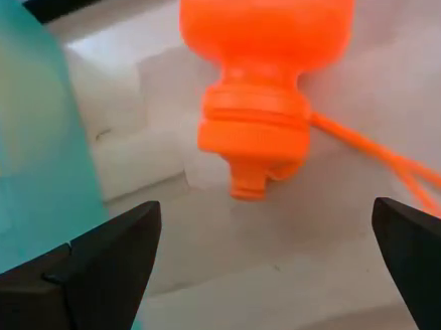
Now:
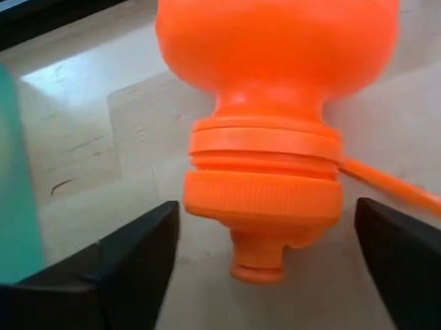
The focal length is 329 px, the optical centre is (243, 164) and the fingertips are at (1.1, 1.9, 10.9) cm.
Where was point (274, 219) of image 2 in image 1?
[257, 154]
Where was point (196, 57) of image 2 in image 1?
[208, 41]
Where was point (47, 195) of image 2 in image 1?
[93, 140]
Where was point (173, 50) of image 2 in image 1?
[191, 35]
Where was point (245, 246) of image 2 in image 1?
[239, 174]
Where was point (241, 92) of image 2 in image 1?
[239, 66]
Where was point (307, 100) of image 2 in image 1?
[285, 74]
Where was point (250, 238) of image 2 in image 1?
[243, 168]
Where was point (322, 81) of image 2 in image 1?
[295, 62]
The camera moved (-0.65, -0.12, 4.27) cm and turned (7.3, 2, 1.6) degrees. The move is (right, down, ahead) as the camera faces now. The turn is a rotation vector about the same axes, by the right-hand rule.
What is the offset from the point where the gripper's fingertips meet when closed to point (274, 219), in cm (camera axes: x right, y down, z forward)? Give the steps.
Same point in image 1: (257, 154)
Lens distortion: small
Corrected for the turn = (257, 154) rotated by (-7.3, -2, -1.6) degrees = (246, 196)
Disparity in x = 246 - 274 = -28 px
Pixels from centre = 246 - 243 = 3 px
Depth = (focal length * move right - pixels from centre * move ahead) / disparity = (329 * (-0.65) - 3 * 4.27) / (-28) = (-213.85 - 12.81) / (-28) = -226.66 / (-28) = 8.1 cm
Right of the camera = (x - centre x) * depth / focal length = (274 - 243) * 8.1 / 329 = 0.8 cm
Down from the camera = (y - centre y) * depth / focal length = (219 - 164) * 8.1 / 329 = 1.4 cm
From the fingertips = (right, down, depth) - fingertips = (0.8, 1.4, 8.1) - (1.1, 1.9, 10.9) = (-0.3, -0.5, -2.8) cm
Between the fingers? maybe
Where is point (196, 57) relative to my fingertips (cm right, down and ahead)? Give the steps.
Same point in image 1: (208, 41)
Lens distortion: small
Corrected for the turn = (208, 41) rotated by (-7.3, -2, -1.6) degrees = (195, 88)
Disparity in y = 88 - 57 = 31 px
Pixels from centre = 88 - 164 = -76 px
Depth = (focal length * move down - pixels from centre * move ahead) / disparity = (329 * (-0.12) - (-76) * 4.27) / 31 = (-39.48 - (-324.52)) / 31 = 285.04 / 31 = 9.2 cm
Right of the camera = (x - centre x) * depth / focal length = (196 - 243) * 9.2 / 329 = -1.3 cm
Down from the camera = (y - centre y) * depth / focal length = (57 - 164) * 9.2 / 329 = -3.0 cm
From the fingertips = (right, down, depth) - fingertips = (-1.3, -3.0, 9.2) - (1.1, 1.9, 10.9) = (-2.4, -4.9, -1.7) cm
Between the fingers? no
